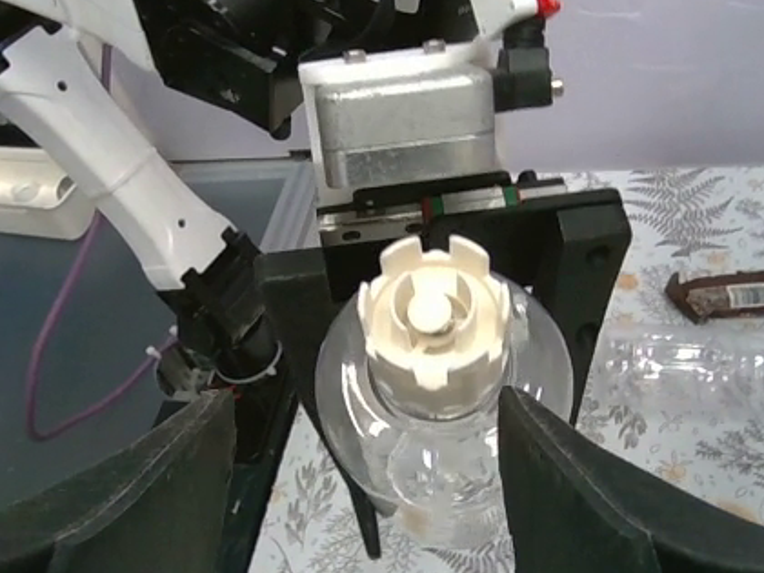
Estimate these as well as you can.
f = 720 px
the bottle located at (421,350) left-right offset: 1.1 centimetres right
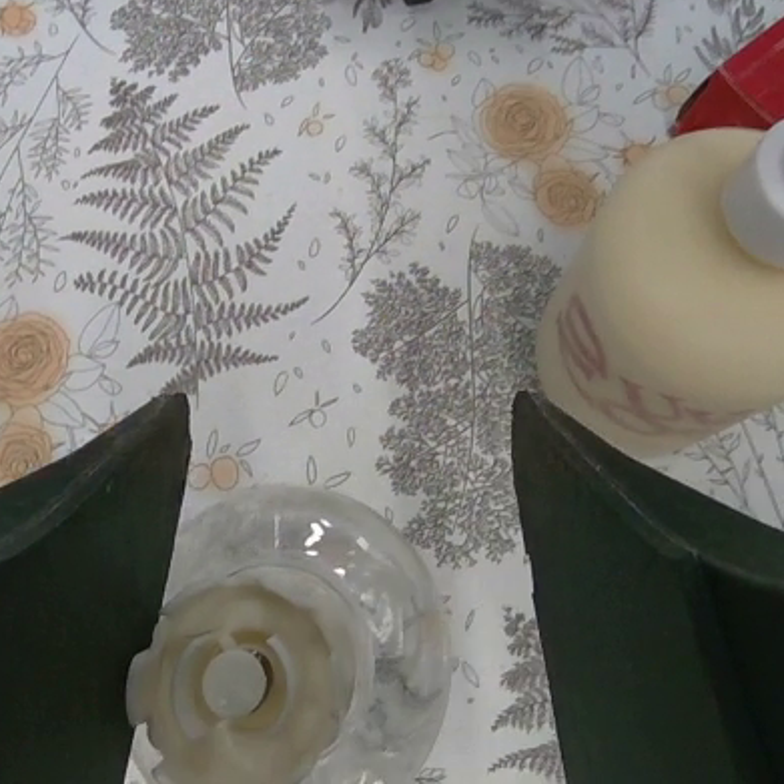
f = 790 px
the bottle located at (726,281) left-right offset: 9.1 centimetres right
